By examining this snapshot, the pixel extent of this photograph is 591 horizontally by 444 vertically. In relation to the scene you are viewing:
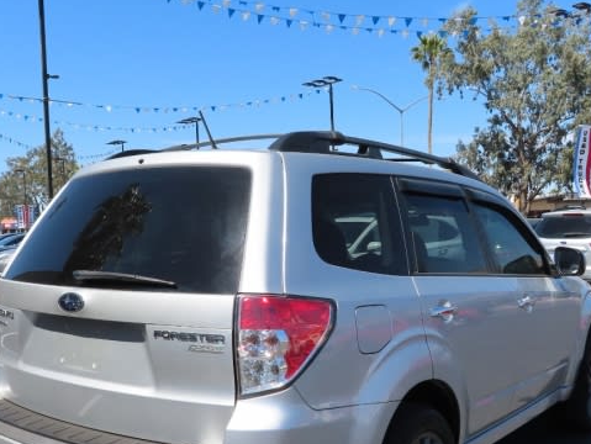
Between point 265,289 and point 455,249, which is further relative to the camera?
point 455,249

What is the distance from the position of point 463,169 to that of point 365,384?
1879 mm

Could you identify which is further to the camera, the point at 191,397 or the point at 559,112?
the point at 559,112

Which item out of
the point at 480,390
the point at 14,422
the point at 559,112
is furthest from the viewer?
the point at 559,112

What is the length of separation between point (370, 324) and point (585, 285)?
305cm

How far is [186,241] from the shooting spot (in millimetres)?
2787

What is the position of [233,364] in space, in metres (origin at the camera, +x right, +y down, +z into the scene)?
(-0.22, 0.50, 2.52)

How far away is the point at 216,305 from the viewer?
2.56 metres

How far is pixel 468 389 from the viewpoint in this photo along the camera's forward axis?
3.47m

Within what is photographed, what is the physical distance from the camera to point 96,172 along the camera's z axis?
3.39 m

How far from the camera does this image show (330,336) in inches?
103

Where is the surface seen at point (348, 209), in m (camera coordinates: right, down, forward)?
(0.22, -0.05, 3.10)

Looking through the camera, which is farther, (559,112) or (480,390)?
(559,112)

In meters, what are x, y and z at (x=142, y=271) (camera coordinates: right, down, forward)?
(-0.59, 0.19, 2.79)

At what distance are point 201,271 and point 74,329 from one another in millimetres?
660

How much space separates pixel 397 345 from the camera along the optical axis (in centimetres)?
294

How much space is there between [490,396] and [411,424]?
0.97m

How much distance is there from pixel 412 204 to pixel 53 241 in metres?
1.70

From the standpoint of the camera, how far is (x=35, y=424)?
9.74 ft

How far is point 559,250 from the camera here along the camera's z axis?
5.15 metres

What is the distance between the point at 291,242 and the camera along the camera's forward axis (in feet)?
8.89

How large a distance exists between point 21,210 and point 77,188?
4789cm

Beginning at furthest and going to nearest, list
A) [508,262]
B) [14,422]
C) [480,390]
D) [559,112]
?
1. [559,112]
2. [508,262]
3. [480,390]
4. [14,422]
